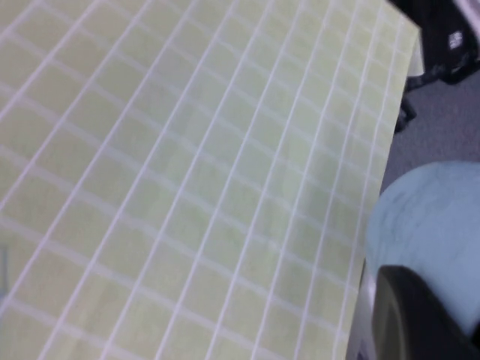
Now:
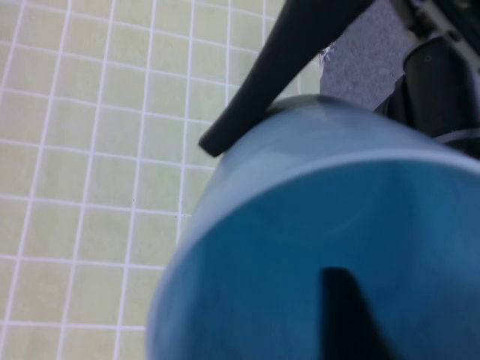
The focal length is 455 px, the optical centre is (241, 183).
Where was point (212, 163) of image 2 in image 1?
[286, 198]
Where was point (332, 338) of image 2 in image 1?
on the gripper
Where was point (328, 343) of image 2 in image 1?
on the gripper
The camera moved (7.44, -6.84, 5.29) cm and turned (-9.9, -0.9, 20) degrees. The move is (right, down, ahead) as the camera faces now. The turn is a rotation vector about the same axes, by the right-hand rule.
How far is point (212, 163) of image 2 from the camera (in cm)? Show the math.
Match in image 1: (286, 198)
Lens distortion: small
Corrected for the turn = (286, 198) rotated by (9.9, 0.9, -20) degrees = (282, 103)
Shift in x = 282 - 212 = 70 px
Pixels from centre = 282 - 241 = 41 px
Depth = (focal length × move right - pixels from centre × move ahead) / shift = (455 × 7.44 - 41 × 5.29) / 70 = (3385.2 - 216.89) / 70 = 3168.31 / 70 = 45.3 cm
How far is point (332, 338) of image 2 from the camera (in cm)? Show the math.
Match in image 1: it moves with the camera, so can't triangulate
Depth by eye ≈ 8.0 cm
